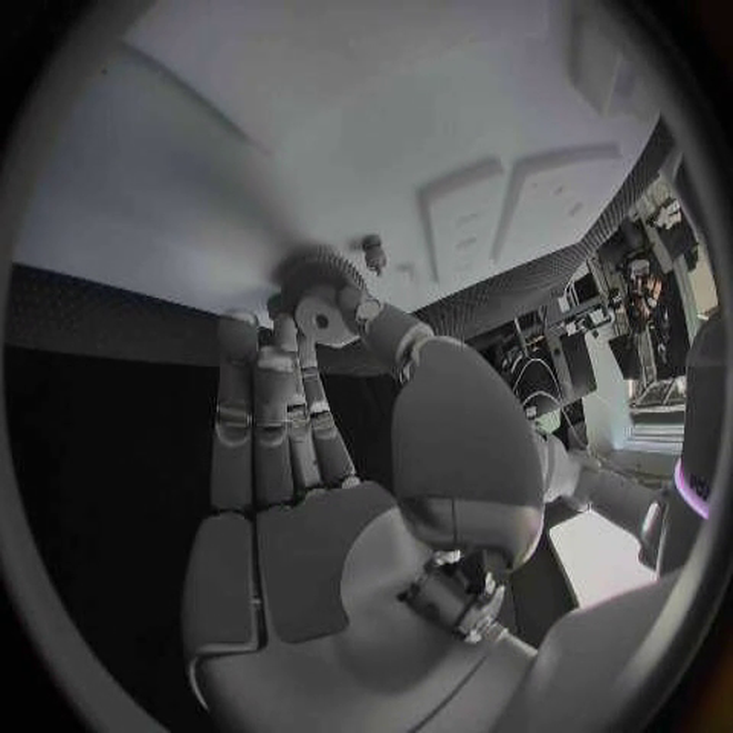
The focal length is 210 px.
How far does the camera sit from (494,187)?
0.089 m

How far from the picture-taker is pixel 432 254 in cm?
15.0

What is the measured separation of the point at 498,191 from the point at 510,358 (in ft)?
4.774

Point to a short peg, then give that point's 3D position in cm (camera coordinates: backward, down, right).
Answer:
[371, 249], at (-12.0, -5.8, 0.7)

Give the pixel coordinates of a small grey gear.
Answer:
(321, 292)

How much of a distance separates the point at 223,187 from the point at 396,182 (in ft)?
0.267

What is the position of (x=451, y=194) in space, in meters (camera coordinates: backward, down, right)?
(-0.092, -0.076, 0.050)

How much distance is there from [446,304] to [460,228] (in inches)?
6.80

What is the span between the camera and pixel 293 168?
6.9cm

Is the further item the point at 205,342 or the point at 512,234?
the point at 205,342

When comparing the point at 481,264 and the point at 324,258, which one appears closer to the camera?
the point at 324,258

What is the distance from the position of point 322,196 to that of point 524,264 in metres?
0.266

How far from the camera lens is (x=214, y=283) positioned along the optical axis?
10.9cm

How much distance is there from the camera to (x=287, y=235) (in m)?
0.101

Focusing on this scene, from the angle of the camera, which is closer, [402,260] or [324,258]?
[324,258]

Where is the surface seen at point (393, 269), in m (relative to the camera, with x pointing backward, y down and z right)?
(-0.162, -0.064, 0.027)

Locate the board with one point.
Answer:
(306, 138)

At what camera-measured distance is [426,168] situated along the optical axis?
8.3cm

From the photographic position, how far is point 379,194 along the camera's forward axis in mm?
94

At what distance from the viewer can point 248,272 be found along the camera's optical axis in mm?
114
